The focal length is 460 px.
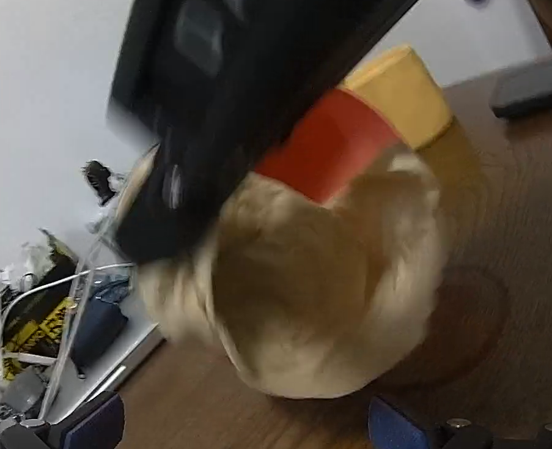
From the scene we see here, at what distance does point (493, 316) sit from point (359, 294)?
0.319 feet

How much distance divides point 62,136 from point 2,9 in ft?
0.849

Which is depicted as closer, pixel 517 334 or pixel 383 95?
pixel 517 334

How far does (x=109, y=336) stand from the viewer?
1.390 feet

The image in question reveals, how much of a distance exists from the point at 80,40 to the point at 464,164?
618 millimetres

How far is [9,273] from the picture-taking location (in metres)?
0.577

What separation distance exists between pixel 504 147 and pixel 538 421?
0.856 ft

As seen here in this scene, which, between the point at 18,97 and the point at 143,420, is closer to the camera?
the point at 143,420

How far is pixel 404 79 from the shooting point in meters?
0.383

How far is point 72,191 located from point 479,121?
22.89 inches

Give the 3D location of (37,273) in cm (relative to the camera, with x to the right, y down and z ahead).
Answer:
(-33.3, 6.1, 57.3)

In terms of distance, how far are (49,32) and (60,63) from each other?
62 millimetres

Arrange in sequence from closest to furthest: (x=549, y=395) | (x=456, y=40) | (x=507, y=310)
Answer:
(x=549, y=395) < (x=507, y=310) < (x=456, y=40)

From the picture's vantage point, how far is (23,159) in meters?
0.633

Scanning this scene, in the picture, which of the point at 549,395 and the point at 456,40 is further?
the point at 456,40

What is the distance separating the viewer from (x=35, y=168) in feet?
2.105

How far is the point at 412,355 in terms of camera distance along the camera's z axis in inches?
8.30

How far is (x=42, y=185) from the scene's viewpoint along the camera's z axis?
2.125ft

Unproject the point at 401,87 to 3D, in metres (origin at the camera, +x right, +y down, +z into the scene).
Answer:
(0.112, -0.125, 0.385)

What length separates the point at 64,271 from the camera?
58.8 centimetres

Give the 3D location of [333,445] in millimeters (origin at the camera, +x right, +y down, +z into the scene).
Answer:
(27, 99, 188)

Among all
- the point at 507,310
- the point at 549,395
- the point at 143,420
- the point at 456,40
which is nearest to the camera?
the point at 549,395

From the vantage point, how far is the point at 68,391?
0.382 m
